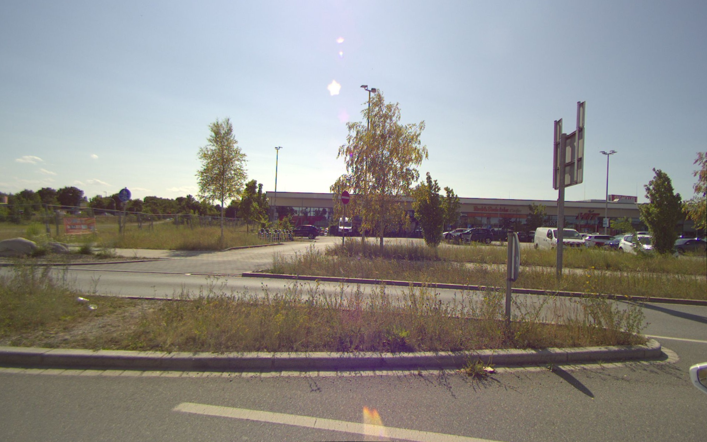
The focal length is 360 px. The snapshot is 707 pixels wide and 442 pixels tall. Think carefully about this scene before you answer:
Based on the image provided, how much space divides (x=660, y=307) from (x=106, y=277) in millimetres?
12394

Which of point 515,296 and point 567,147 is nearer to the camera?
point 515,296

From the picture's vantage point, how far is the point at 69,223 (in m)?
20.2

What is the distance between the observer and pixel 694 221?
15.7m

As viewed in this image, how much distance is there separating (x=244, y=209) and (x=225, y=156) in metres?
14.3

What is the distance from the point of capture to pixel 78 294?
218 inches

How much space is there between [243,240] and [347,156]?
9.13 meters

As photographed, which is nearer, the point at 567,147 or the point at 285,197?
the point at 567,147

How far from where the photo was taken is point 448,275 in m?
10.3

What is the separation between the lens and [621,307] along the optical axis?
7.17m

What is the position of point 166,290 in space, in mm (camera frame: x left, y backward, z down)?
(3832, -7311, 1283)

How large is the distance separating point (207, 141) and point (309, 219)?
4407cm

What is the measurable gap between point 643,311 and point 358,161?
1312 cm

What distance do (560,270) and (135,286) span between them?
38.0 feet

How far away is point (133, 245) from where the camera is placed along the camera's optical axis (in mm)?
16260

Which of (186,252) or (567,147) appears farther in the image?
(186,252)

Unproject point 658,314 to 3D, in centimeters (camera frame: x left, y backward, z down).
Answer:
(-547, -657, 158)

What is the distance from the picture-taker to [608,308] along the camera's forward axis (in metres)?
7.01

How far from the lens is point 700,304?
7771 millimetres

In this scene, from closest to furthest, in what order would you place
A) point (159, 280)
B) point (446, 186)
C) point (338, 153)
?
1. point (159, 280)
2. point (338, 153)
3. point (446, 186)

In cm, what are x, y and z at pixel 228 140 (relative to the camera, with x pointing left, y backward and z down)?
(702, -1992, -438)

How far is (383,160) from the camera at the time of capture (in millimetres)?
16968

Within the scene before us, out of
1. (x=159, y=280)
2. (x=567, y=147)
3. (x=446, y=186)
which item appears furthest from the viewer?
(x=446, y=186)
